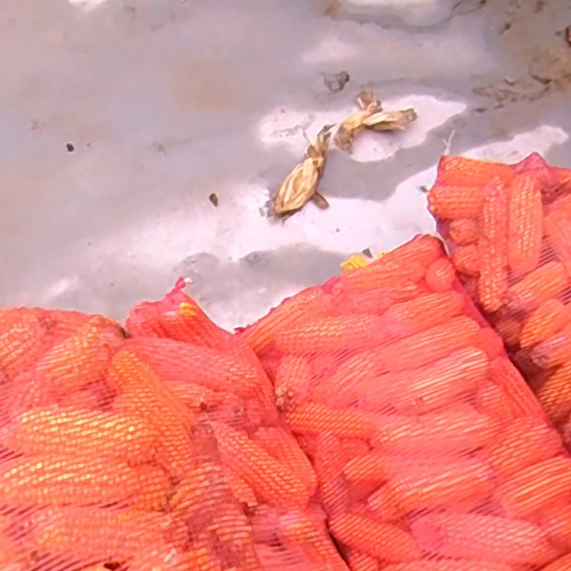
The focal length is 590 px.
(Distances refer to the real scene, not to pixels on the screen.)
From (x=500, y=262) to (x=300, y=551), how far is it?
0.51 metres

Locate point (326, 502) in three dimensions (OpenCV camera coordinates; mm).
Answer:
(58, 303, 822)

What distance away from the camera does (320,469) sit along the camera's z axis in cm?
83.3

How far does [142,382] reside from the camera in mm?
647

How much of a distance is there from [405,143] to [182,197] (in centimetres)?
65.0

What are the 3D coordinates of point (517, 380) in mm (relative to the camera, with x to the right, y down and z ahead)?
(334, 137, 851)

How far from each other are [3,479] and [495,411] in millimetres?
635

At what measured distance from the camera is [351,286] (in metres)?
0.93

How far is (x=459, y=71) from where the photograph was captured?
1774 mm

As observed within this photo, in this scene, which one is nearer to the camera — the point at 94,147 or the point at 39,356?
the point at 39,356

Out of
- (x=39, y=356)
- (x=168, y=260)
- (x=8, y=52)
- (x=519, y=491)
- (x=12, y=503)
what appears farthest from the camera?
(x=8, y=52)

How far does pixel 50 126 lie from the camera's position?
1745 millimetres

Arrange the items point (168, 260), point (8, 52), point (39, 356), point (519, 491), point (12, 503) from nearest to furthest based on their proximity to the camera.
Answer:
point (12, 503)
point (39, 356)
point (519, 491)
point (168, 260)
point (8, 52)

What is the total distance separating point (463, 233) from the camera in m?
0.95

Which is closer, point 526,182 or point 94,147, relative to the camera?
point 526,182

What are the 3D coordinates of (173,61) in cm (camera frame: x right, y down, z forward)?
(-34.8, -69.5, 183.3)

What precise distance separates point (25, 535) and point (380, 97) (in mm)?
1553

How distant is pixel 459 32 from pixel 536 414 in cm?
137.7

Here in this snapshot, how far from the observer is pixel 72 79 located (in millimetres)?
1818

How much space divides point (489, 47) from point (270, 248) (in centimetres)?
93.1

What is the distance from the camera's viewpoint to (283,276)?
151.3 cm

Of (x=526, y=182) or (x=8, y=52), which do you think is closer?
(x=526, y=182)

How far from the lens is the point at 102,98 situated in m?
1.78
